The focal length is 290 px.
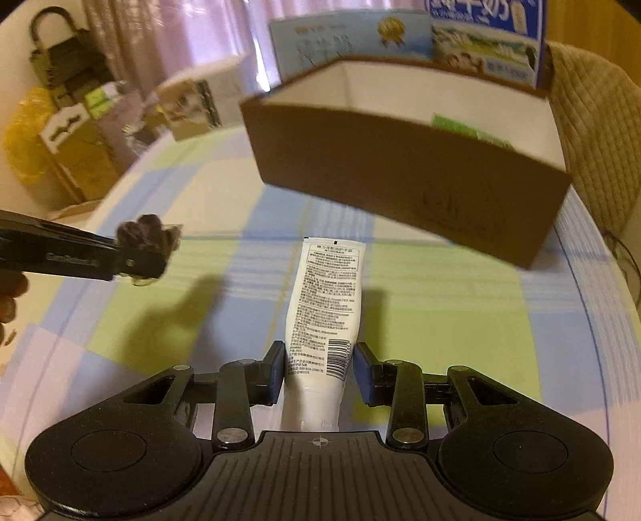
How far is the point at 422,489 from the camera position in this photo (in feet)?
0.136

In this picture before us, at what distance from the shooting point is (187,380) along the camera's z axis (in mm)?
80

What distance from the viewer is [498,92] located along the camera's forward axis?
307 millimetres

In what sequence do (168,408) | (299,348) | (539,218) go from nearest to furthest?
(168,408) → (299,348) → (539,218)

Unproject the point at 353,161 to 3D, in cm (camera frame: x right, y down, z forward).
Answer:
(3.2, -11.1, 27.2)

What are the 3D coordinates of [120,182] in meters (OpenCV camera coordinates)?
(-0.400, -0.191, 0.481)

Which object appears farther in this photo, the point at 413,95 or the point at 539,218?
the point at 413,95

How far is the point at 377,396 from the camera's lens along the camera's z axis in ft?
0.313

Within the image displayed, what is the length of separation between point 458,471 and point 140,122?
1307 mm

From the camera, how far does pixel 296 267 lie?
285 mm

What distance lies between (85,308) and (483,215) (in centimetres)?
45.1

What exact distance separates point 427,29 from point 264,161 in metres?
0.366

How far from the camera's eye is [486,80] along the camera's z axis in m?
0.305

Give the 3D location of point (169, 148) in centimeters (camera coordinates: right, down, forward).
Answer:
(-31.4, -26.9, 52.7)

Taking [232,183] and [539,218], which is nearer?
[539,218]

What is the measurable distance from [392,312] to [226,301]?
0.491ft

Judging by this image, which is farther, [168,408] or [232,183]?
[232,183]

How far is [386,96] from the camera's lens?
42.0 centimetres

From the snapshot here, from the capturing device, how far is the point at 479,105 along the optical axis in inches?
13.44

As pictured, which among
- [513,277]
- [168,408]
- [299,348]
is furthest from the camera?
[513,277]

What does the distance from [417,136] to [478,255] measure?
129 mm

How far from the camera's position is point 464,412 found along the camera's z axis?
0.064 m

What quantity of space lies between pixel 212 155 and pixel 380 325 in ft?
1.352
